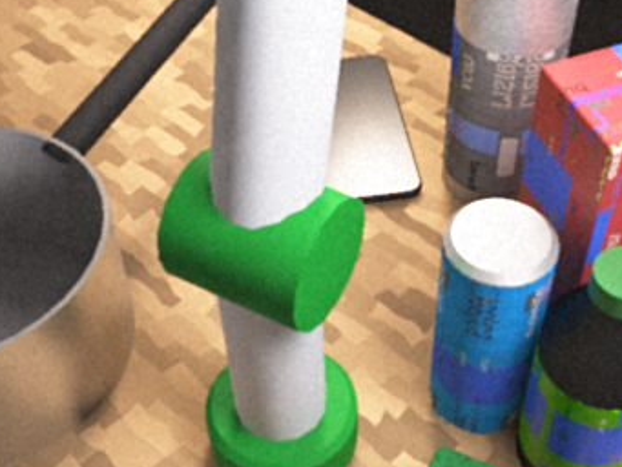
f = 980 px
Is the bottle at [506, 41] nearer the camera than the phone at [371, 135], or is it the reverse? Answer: Checking the bottle at [506, 41] against the phone at [371, 135], the one with less depth is the bottle.
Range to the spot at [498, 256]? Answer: Along the camera's viewing axis, the spot at [498, 256] is 439mm out.
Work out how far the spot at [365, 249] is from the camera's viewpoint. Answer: In camera coordinates, the spot at [365, 249] has a depth of 623mm.
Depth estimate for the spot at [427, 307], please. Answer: From where the picture was taken, the spot at [427, 307] is about 590mm away.
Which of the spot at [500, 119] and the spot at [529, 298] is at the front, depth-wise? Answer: In this photo, of the spot at [500, 119] and the spot at [529, 298], the one closer to the camera is the spot at [529, 298].
